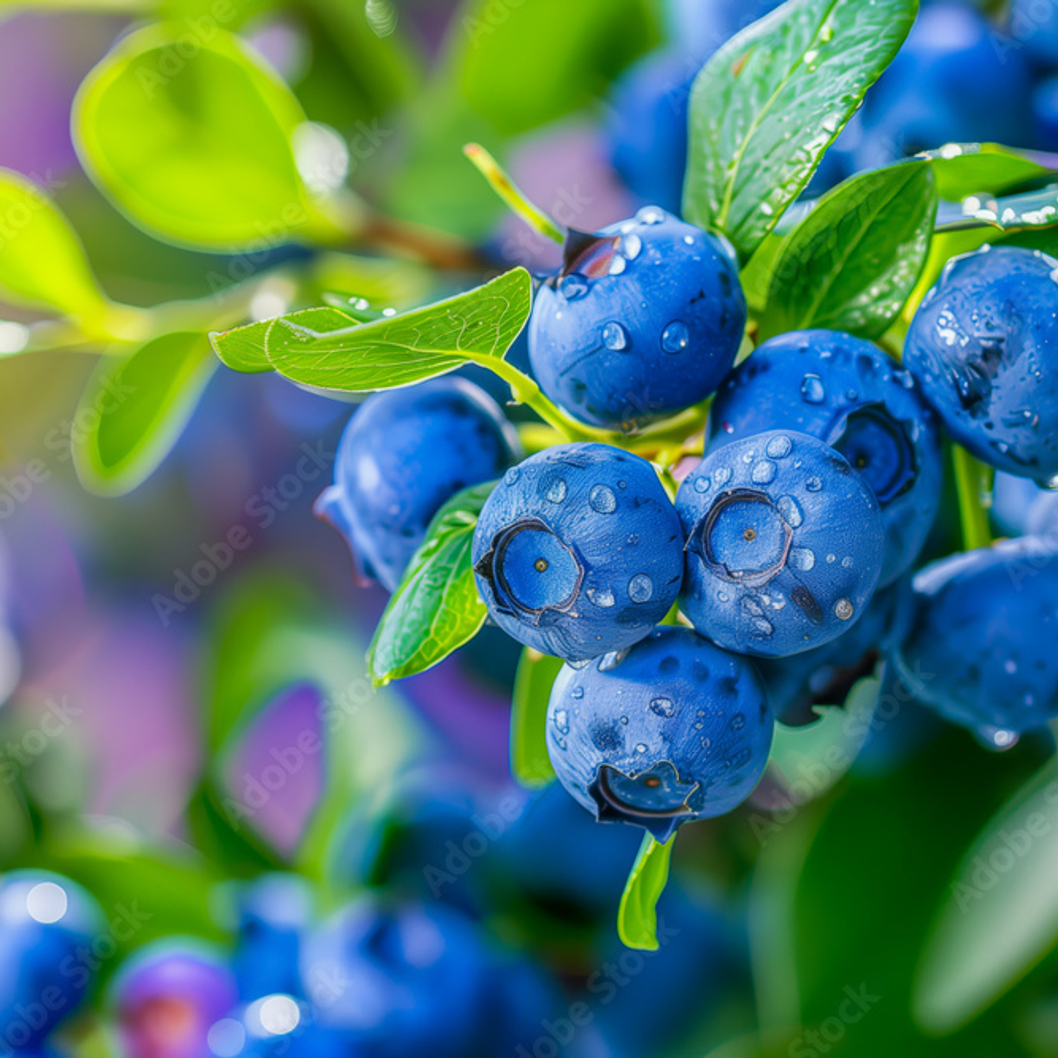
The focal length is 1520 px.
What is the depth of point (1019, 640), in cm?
11.6
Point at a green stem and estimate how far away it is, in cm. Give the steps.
Location: (544, 405)
Edges: (475, 357), (619, 443)
Span in pixels = √((619 - 475)² + (443 - 357)²) = 168 px
Actual span ≈ 1.2 cm
Distance = focal length · actual span / span in pixels = 1520 · 1.2 / 168 = 10.9 cm
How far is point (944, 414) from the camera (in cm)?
10.8
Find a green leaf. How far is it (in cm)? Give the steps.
Location: (386, 338)
Edges: (224, 360), (525, 319)
Span in pixels = √((525 - 224)² + (360 - 319)²) = 304 px
Actual span ≈ 1.9 cm
Distance = focal length · actual span / span in pixels = 1520 · 1.9 / 304 = 9.5 cm
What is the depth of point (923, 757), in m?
0.17
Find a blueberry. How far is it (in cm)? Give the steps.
Location: (846, 422)
Edges: (757, 349), (938, 502)
Span in pixels = √((938 - 757)² + (502 - 349)²) = 237 px
Actual span ≈ 1.6 cm
Distance = focal length · actual span / span in pixels = 1520 · 1.6 / 237 = 10.3 cm
